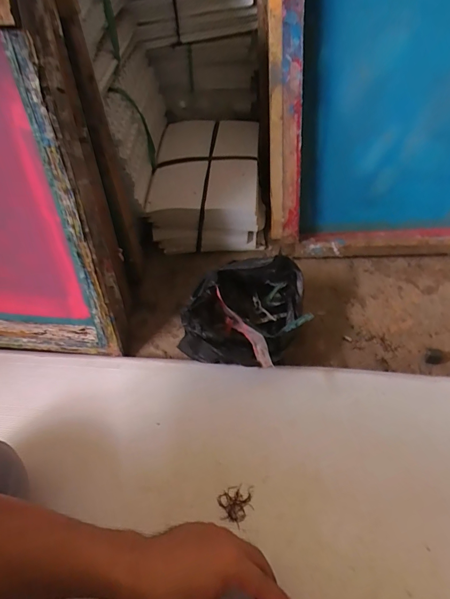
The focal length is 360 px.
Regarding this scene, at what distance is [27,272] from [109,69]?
33.1 centimetres

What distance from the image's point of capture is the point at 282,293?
1.877 feet

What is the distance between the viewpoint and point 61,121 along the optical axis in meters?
0.368

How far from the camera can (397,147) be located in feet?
1.817

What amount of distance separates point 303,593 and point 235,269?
38.3 centimetres

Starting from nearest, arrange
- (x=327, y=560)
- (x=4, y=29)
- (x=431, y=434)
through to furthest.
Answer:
(x=4, y=29), (x=327, y=560), (x=431, y=434)

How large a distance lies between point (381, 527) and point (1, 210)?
614 mm

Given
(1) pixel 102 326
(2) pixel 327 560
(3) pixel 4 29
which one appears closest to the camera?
(3) pixel 4 29

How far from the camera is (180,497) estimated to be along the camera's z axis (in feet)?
1.427

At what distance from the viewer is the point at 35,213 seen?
48.3 cm

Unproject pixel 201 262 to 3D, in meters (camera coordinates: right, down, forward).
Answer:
(-0.043, -0.067, 0.667)

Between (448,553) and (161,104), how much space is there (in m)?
0.816

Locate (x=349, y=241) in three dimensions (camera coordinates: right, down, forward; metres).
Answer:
(0.213, -0.099, 0.620)

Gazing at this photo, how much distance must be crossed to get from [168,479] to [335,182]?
49.5 centimetres

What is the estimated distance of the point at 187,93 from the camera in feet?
2.389

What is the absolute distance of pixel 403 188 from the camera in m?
0.590

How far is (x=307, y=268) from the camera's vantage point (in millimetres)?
640

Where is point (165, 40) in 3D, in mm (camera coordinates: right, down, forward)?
(-106, -459, 644)

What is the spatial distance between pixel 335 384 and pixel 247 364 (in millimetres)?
122

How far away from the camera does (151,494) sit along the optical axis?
437mm

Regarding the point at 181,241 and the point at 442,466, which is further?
the point at 181,241

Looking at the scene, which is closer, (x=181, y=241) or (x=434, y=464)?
(x=434, y=464)
